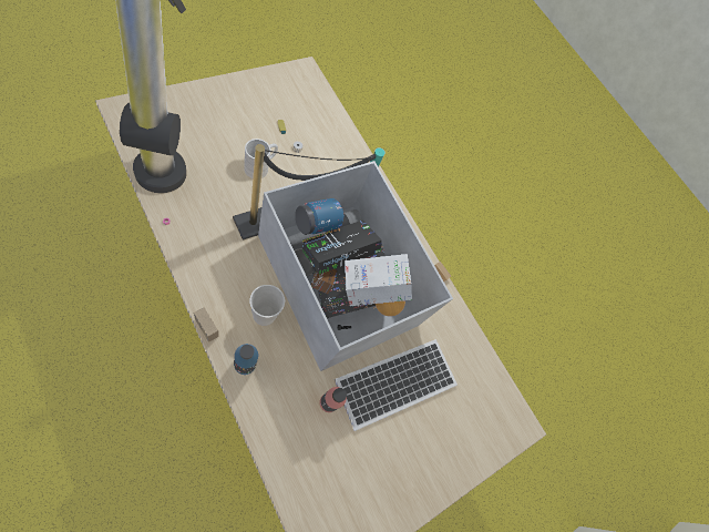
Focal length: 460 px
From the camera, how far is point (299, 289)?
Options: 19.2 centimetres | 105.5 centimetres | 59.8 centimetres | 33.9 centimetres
105.5 centimetres
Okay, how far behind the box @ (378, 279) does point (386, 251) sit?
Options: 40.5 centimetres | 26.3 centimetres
26.3 centimetres
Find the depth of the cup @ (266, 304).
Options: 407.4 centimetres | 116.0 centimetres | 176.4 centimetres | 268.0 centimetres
116.0 centimetres
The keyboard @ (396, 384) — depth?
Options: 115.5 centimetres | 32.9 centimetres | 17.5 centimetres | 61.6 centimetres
115.5 centimetres
